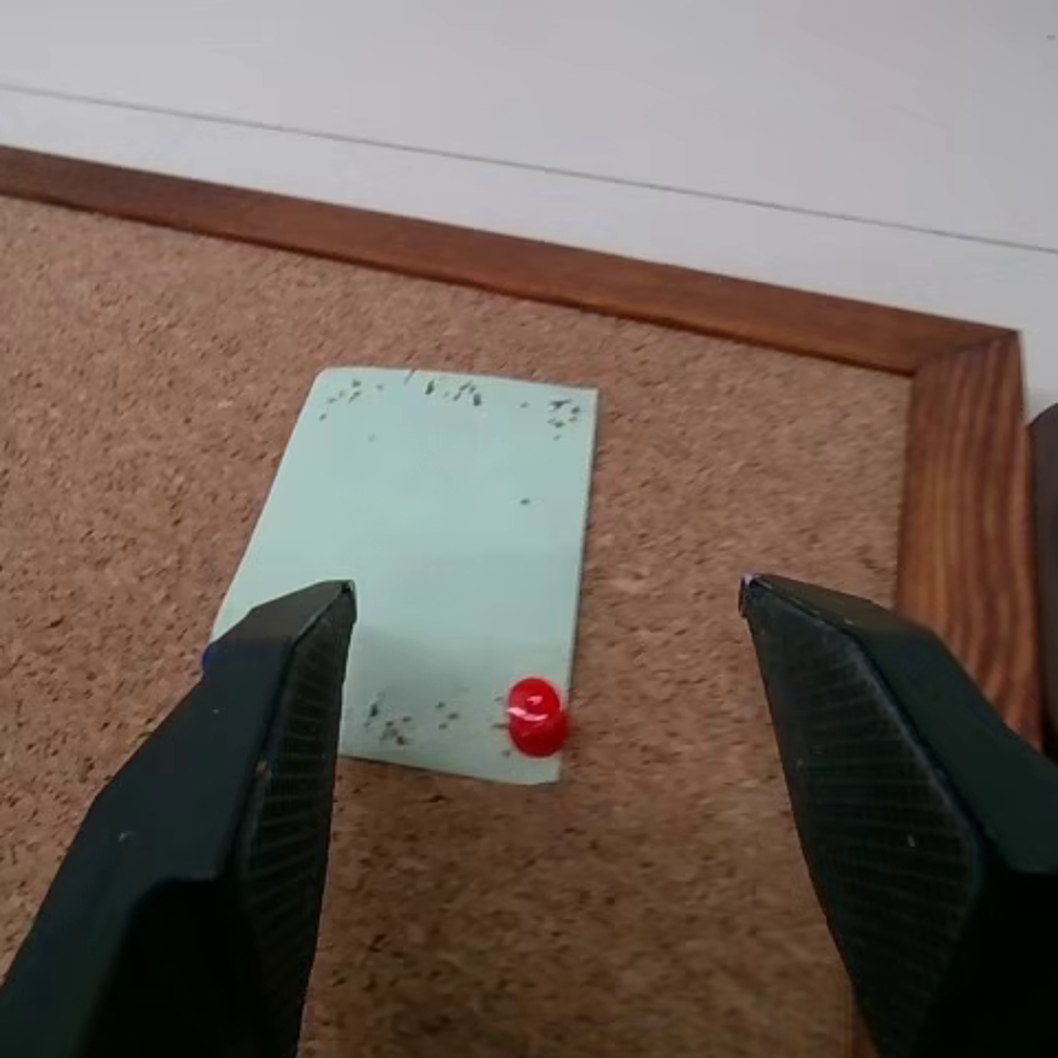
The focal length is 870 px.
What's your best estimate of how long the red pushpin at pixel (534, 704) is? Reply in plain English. Around 10 mm long.
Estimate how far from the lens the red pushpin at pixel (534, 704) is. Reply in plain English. I'd estimate 109 mm.
